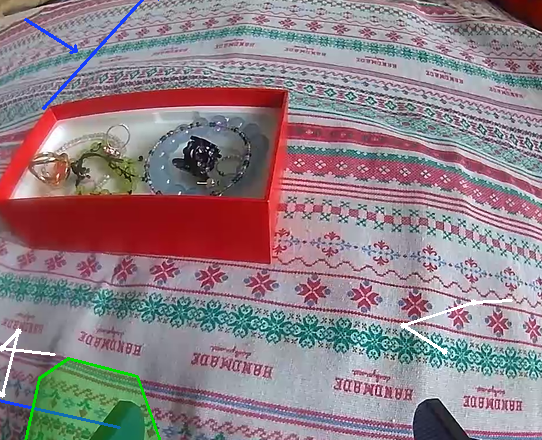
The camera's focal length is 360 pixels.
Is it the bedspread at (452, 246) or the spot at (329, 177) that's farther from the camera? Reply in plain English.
For the bedspread at (452, 246) versus the spot at (329, 177), the deeper object is the spot at (329, 177).

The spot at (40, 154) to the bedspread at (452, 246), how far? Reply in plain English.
The distance of the spot at (40, 154) from the bedspread at (452, 246) is about 27.0 cm.

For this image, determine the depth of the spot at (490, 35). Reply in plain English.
Seen from the camera, the spot at (490, 35) lies at a depth of 33.0 cm.

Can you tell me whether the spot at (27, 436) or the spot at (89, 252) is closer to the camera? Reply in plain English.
In this photo, of the spot at (27, 436) and the spot at (89, 252), the one closer to the camera is the spot at (27, 436).

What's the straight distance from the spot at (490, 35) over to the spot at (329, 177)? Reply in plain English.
The spot at (490, 35) and the spot at (329, 177) sit about 31.5 cm from each other.

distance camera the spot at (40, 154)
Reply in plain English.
The spot at (40, 154) sits 19.8 cm from the camera.

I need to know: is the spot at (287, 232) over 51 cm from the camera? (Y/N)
N.

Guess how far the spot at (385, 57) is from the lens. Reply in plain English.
The spot at (385, 57) lies at roughly 33.3 cm from the camera.

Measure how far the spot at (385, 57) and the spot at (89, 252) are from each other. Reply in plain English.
Measured point to point, the spot at (385, 57) and the spot at (89, 252) are 32.6 cm apart.

